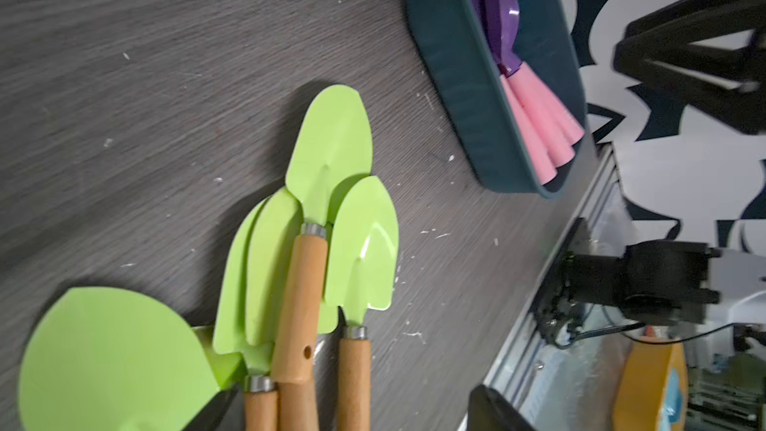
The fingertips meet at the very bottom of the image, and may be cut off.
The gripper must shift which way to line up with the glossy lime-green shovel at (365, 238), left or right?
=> Right.
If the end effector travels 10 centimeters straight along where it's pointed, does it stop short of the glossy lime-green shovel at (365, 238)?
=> Yes.
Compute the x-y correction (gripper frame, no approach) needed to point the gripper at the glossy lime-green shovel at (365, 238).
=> Right: 1.2 centimeters, down: 3.3 centimeters.
